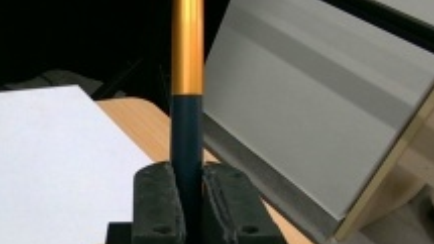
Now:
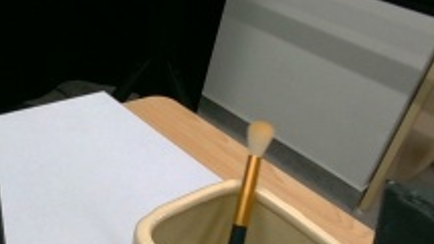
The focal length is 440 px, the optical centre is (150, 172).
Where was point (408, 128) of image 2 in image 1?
[393, 162]
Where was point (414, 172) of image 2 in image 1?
[392, 207]
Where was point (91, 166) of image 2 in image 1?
[45, 166]
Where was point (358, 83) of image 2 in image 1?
[348, 111]
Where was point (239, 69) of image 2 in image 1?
[231, 81]
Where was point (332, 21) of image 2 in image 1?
[330, 44]
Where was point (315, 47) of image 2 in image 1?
[311, 69]
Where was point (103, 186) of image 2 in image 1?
[54, 191]
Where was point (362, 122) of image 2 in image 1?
[348, 150]
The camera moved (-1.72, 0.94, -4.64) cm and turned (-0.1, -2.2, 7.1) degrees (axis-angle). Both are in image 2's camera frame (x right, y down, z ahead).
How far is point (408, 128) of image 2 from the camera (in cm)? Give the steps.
Same point in image 1: (393, 162)
Lens distortion: small
Corrected for the turn = (393, 162) rotated by (0.1, 2.2, -7.1) degrees = (412, 129)
Parallax in x = 412 - 408 = 4 px, too small to triangulate
Estimated depth ≈ 125.6 cm
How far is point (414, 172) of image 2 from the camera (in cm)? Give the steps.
Same point in image 1: (392, 207)
Lens distortion: small
Corrected for the turn = (392, 207) rotated by (0.1, 2.2, -7.1) degrees = (417, 175)
Parallax in x = 417 - 414 = 3 px, too small to triangulate
Estimated depth ≈ 161.8 cm
